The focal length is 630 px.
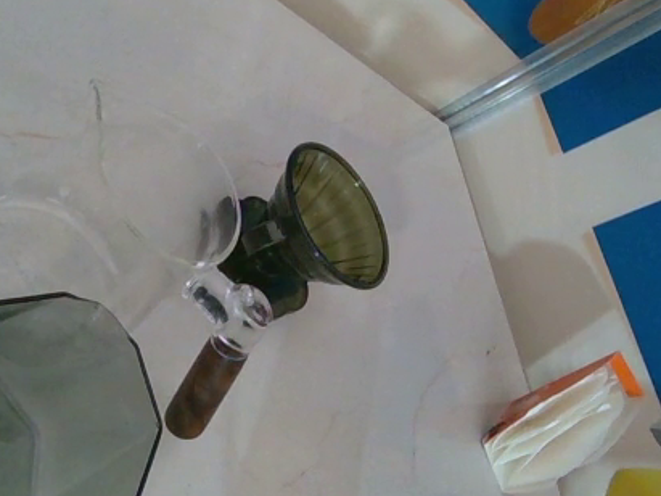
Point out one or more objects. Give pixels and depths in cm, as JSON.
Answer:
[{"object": "brown handle", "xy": [203, 387], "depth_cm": 28.9}, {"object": "grey faceted cup", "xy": [18, 419], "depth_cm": 27.7}]

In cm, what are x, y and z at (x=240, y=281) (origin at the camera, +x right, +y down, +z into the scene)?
(-6.2, 2.2, 42.6)

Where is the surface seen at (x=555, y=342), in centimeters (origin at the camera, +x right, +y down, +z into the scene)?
(28.9, 12.2, 84.0)

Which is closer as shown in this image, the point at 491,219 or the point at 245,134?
the point at 245,134

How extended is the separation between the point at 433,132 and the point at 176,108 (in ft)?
1.633

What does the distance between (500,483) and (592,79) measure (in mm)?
551

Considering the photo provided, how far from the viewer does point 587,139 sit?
2.856ft

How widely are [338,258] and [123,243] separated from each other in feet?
0.506

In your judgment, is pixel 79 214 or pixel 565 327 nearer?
pixel 79 214

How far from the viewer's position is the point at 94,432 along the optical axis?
0.812 ft

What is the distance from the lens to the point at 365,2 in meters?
0.730

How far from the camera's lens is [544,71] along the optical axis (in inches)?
35.50

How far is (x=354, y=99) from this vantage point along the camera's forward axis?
724mm

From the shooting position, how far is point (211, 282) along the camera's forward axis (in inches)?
10.76

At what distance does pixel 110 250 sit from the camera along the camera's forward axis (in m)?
0.358

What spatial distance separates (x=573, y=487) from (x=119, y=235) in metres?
0.671

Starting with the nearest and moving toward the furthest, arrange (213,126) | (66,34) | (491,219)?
(66,34), (213,126), (491,219)

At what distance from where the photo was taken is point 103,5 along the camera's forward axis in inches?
17.24
